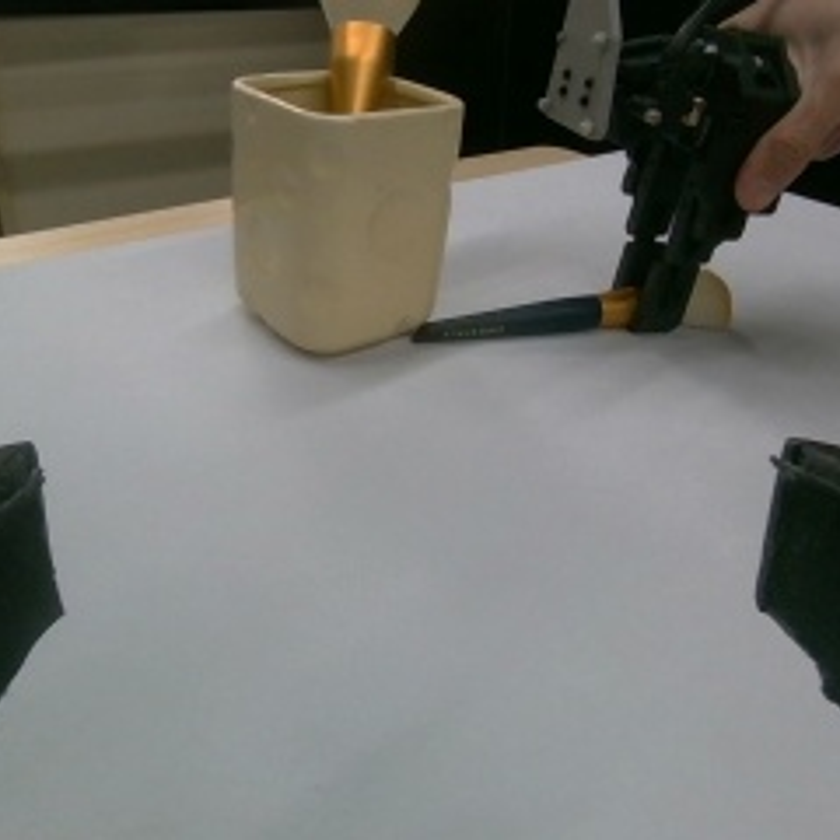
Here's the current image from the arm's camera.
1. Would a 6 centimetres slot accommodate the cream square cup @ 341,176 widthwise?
no
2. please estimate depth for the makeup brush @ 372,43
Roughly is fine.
34 centimetres
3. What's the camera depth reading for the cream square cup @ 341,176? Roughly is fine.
30 centimetres
